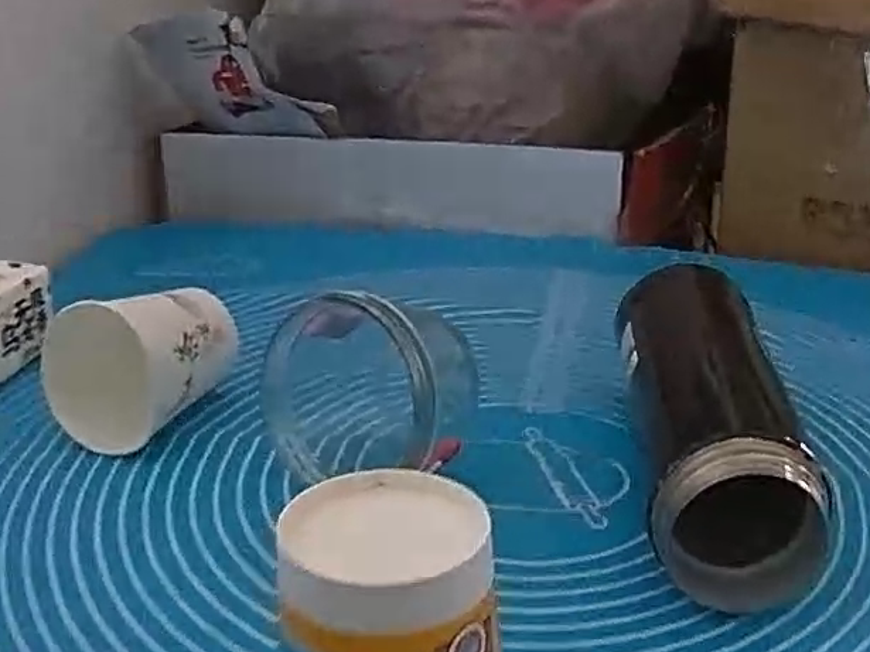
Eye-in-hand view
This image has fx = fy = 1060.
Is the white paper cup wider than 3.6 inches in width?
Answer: nope
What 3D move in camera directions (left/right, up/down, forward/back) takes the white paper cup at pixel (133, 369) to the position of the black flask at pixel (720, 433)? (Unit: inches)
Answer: 9.1 to the right, 1.2 down, 2.9 back
